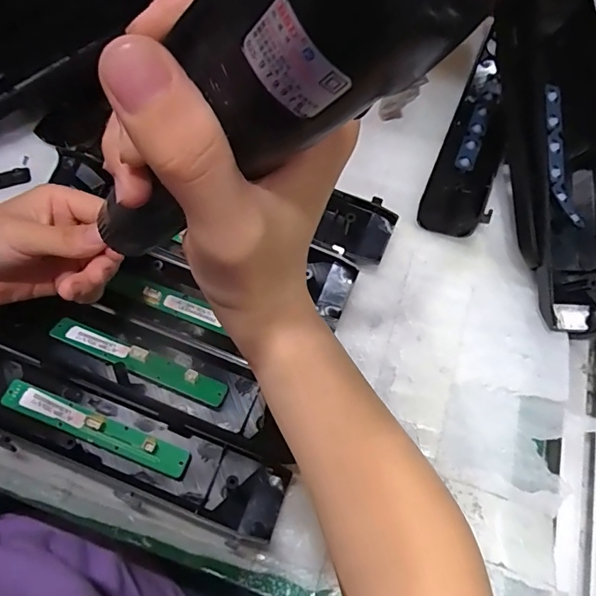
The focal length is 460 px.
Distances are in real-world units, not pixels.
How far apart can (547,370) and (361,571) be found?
21.9 cm

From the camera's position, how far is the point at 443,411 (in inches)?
13.51

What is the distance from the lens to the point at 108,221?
0.220 metres

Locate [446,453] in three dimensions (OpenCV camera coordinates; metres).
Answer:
(0.103, 0.109, 0.332)

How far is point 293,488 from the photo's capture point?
320 mm

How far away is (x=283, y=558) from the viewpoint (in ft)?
1.004

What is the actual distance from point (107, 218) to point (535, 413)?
12.52 inches

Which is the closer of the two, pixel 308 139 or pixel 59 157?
pixel 308 139

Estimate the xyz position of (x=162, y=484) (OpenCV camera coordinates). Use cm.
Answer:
(-9.2, 12.7, 31.2)

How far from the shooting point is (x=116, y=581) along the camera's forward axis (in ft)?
1.242

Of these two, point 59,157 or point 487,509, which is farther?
point 59,157

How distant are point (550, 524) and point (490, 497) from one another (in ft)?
0.135

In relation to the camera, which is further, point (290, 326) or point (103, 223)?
point (103, 223)

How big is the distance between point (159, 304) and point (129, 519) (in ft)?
0.495

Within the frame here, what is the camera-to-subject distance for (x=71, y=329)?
13.22 inches

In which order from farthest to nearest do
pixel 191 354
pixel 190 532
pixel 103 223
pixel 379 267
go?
pixel 379 267, pixel 191 354, pixel 190 532, pixel 103 223

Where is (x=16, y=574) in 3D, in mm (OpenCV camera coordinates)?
(-181, 177, 290)

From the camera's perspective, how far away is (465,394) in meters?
0.351

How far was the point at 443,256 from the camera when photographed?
394 millimetres

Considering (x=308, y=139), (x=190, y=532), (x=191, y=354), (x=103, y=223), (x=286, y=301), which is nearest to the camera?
(x=308, y=139)

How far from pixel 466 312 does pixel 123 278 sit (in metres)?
0.270

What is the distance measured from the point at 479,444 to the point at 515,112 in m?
0.285

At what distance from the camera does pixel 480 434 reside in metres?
0.340
